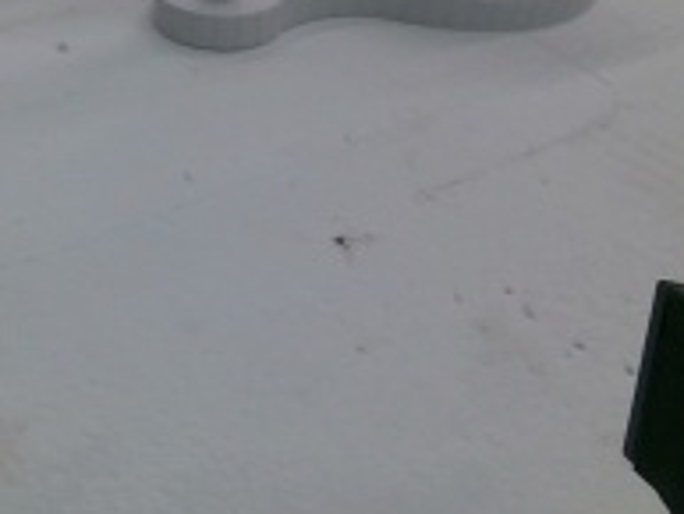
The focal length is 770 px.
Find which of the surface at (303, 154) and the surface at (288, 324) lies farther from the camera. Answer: surface at (303, 154)
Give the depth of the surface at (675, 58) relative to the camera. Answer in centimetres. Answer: 38.2
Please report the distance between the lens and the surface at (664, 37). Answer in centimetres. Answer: 39.8
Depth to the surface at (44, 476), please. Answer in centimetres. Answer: 17.2
